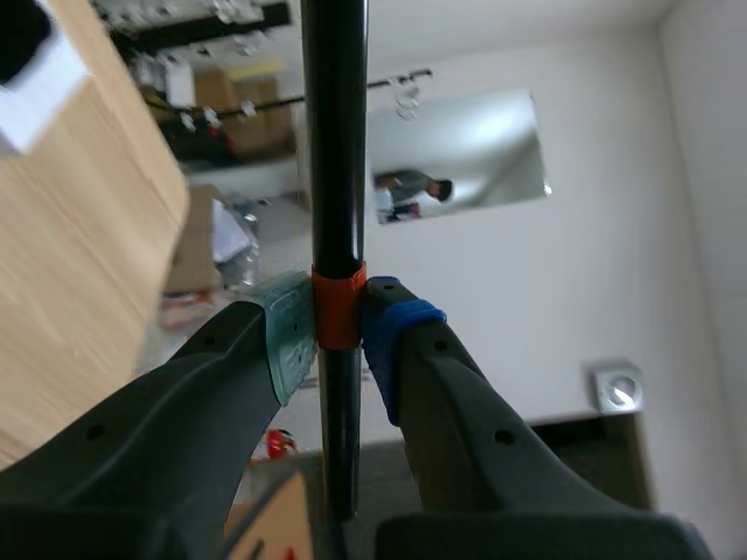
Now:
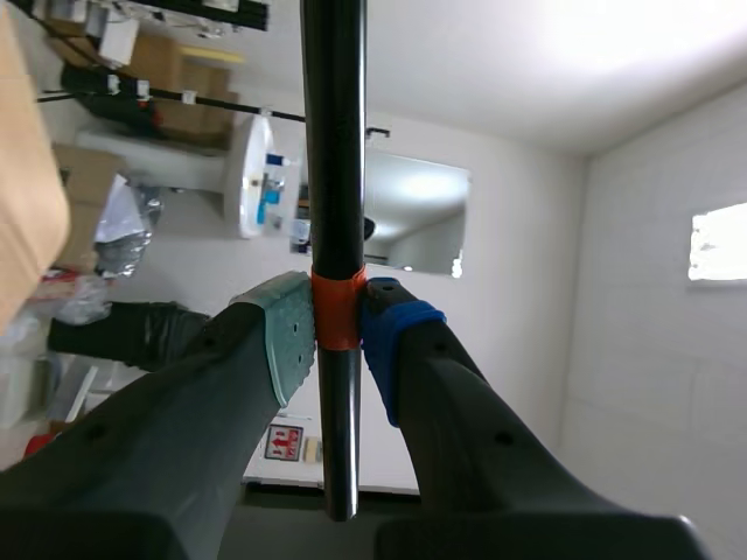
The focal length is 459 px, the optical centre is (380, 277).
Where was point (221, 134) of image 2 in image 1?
[285, 138]
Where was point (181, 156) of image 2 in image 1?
[259, 169]
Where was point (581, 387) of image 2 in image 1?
[720, 268]
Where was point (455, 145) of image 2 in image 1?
[505, 67]
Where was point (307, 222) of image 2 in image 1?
[385, 190]
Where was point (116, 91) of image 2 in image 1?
[192, 129]
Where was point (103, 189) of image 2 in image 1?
[206, 217]
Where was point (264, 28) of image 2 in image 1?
[289, 21]
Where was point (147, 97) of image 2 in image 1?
[216, 123]
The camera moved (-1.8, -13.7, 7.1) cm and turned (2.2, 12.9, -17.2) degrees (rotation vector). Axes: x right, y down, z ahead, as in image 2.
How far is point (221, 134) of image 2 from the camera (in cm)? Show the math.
In image 1: (285, 138)
Lens distortion: small
With the camera's turn undone = (285, 138) rotated by (-2.2, -12.9, 17.2) degrees = (220, 110)
Disparity in y = 110 - 134 = -24 px
Pixels from centre = 110 - 277 = -167 px
Depth = (focal length * move down - pixels from centre * move ahead) / disparity = (459 * (-13.7) - (-167) * 7.1) / (-24) = (-6288.3 - (-1185.7)) / (-24) = -5102.6 / (-24) = 212.6 cm
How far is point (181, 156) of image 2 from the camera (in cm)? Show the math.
In image 1: (259, 169)
Lens distortion: small
With the camera's turn undone = (259, 169) rotated by (-2.2, -12.9, 17.2) degrees = (182, 130)
Disparity in y = 130 - 156 = -26 px
Pixels from centre = 130 - 277 = -147 px
Depth = (focal length * move down - pixels from centre * move ahead) / disparity = (459 * (-13.7) - (-147) * 7.1) / (-26) = (-6288.3 - (-1043.7)) / (-26) = -5244.6 / (-26) = 201.7 cm
